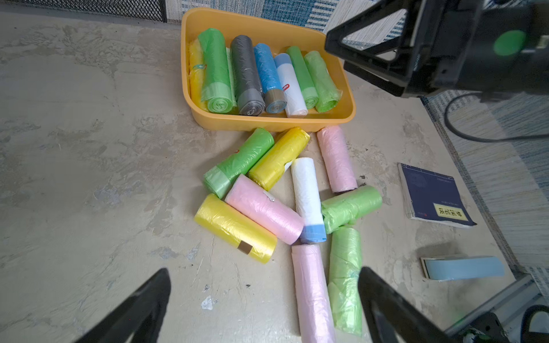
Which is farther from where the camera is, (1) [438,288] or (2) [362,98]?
(2) [362,98]

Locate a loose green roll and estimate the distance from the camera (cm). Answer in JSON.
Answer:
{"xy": [237, 163], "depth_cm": 32.8}

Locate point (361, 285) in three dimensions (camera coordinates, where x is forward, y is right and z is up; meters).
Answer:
(0.092, 0.046, -0.054)

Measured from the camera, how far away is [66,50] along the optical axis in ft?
1.117

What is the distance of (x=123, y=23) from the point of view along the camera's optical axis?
40.1 centimetres

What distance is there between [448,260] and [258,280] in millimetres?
375

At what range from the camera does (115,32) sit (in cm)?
38.8

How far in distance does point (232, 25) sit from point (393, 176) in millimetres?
497

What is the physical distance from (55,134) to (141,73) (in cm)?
17.2

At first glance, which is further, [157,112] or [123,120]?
[157,112]

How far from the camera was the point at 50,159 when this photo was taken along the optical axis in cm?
28.1

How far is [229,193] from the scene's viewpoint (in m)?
0.307

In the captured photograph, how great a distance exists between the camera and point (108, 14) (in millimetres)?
392

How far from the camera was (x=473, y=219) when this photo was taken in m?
0.501

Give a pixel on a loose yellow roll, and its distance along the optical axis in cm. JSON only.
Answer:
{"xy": [279, 157], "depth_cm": 34.8}

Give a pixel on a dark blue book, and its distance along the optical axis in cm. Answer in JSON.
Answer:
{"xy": [430, 192], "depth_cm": 47.7}

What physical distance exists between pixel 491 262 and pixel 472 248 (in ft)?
0.332

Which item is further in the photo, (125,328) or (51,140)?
(51,140)

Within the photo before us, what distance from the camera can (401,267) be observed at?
1.293 ft

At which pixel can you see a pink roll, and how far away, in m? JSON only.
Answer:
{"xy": [263, 208], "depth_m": 0.304}

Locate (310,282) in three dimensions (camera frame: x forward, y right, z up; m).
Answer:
(0.298, 0.070, -0.169)
